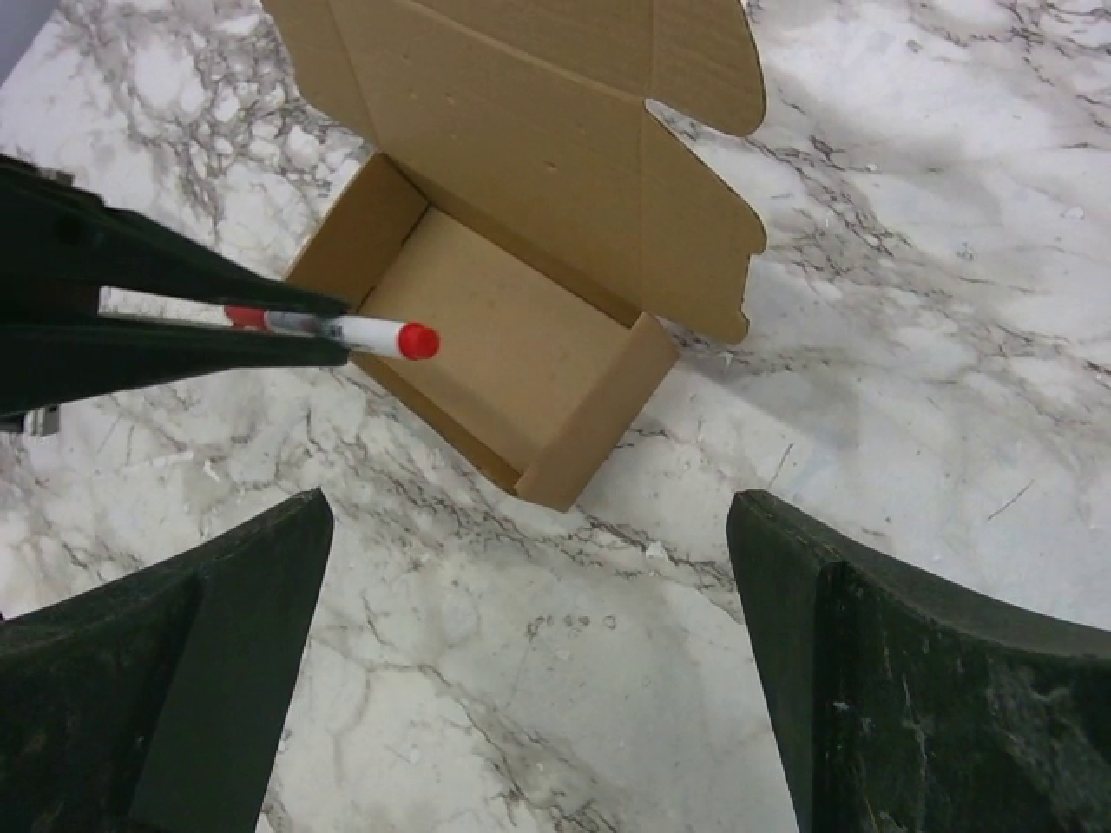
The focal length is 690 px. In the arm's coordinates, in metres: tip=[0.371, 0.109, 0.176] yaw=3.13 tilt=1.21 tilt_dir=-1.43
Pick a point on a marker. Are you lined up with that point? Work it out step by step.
Marker: at (391, 339)
Where the gripper would land if lowered vertically: (674, 564)
Error right in the image ≈ -0.047 m
Error up in the image ≈ 0.050 m
Image right, in the arm's axes = (cos(yaw), sin(yaw)) = (cos(3.13), sin(3.13)) = (-1.000, 0.012)
Image up, in the arm's axes = (-sin(yaw), cos(yaw)) = (-0.012, -1.000)
Move = error right × image right + error up × image up = -0.047 × (-1.000, 0.012) + 0.050 × (-0.012, -1.000) = (0.046, -0.051) m
Goal = tip + move = (0.371, 0.109) + (0.046, -0.051) = (0.417, 0.058) m
Distance to move = √(0.046² + (-0.051)²) = 0.069 m
Lined up (within 0.02 m)? 0.069 ≥ 0.02, so no
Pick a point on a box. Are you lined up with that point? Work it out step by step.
Box: at (526, 216)
Where the gripper would land if lowered vertically: (674, 564)
Error right in the image ≈ -0.040 m
Error up in the image ≈ 0.138 m
Image right, in the arm's axes = (cos(yaw), sin(yaw)) = (cos(3.13), sin(3.13)) = (-1.000, 0.012)
Image up, in the arm's axes = (-sin(yaw), cos(yaw)) = (-0.012, -1.000)
Move = error right × image right + error up × image up = -0.040 × (-1.000, 0.012) + 0.138 × (-0.012, -1.000) = (0.038, -0.138) m
Goal = tip + move = (0.371, 0.109) + (0.038, -0.138) = (0.409, -0.029) m
Distance to move = √(0.038² + (-0.138)²) = 0.143 m
Lined up (within 0.02 m)? 0.143 ≥ 0.02, so no
